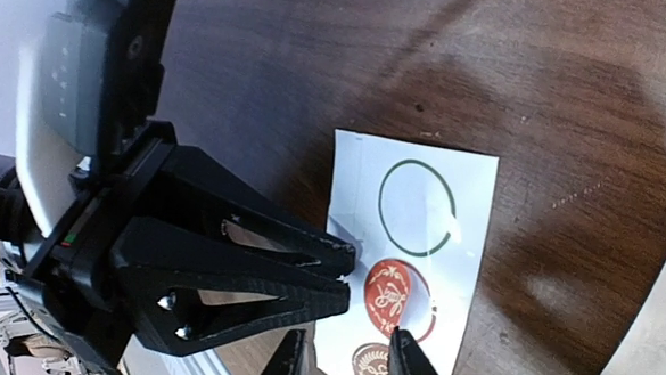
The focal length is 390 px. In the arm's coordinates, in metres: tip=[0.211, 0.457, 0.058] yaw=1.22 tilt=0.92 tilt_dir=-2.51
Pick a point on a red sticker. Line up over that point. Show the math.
Red sticker: pixel (388, 291)
Going straight down, the gripper lands at: (436, 306)
Gap right in the picture ≈ -0.021 m
Gap up in the picture ≈ 0.002 m
Picture right, in the arm's axes = (cos(yaw), sin(yaw)) = (cos(1.22), sin(1.22)) = (0.344, 0.939)
Picture up, in the arm's axes = (-sin(yaw), cos(yaw)) = (-0.939, 0.344)
Move = gap right * picture right + gap up * picture up = -0.021 * (0.344, 0.939) + 0.002 * (-0.939, 0.344) = (-0.009, -0.019) m
Target = tip + move = (0.211, 0.457) + (-0.009, -0.019) = (0.202, 0.438) m
Length of the move = sqrt((-0.009)^2 + (-0.019)^2) = 0.021 m
Lined up to begin with (within 0.02 m)? 0.021 >= 0.02, so no
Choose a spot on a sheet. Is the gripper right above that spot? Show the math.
Sheet: pixel (428, 213)
Going straight down, the gripper lands at: (436, 306)
Gap right in the picture ≈ -0.003 m
Gap up in the picture ≈ 0.032 m
Picture right, in the arm's axes = (cos(yaw), sin(yaw)) = (cos(1.22), sin(1.22)) = (0.344, 0.939)
Picture up, in the arm's axes = (-sin(yaw), cos(yaw)) = (-0.939, 0.344)
Move = gap right * picture right + gap up * picture up = -0.003 * (0.344, 0.939) + 0.032 * (-0.939, 0.344) = (-0.031, 0.008) m
Target = tip + move = (0.211, 0.457) + (-0.031, 0.008) = (0.180, 0.465) m
Length of the move = sqrt((-0.031)^2 + 0.008^2) = 0.032 m
Lined up (within 0.02 m)? 0.032 >= 0.02, so no
